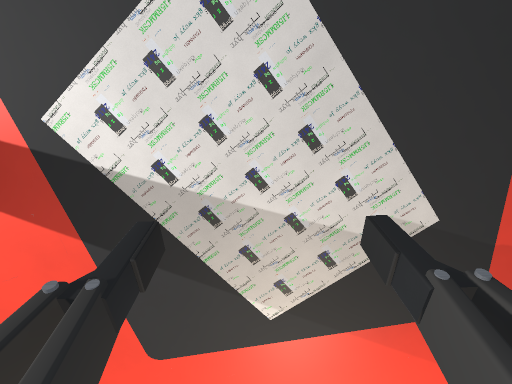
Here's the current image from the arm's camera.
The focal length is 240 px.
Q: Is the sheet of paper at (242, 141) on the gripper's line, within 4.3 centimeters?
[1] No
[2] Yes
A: 2
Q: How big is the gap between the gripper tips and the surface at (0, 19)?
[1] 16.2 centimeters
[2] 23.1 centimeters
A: 2
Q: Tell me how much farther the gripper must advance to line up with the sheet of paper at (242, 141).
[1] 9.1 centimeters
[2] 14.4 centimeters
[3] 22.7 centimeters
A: 1
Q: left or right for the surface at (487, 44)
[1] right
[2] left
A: 1
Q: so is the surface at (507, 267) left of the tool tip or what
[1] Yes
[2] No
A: 2
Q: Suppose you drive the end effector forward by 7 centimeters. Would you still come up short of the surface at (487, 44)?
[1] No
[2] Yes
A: 2
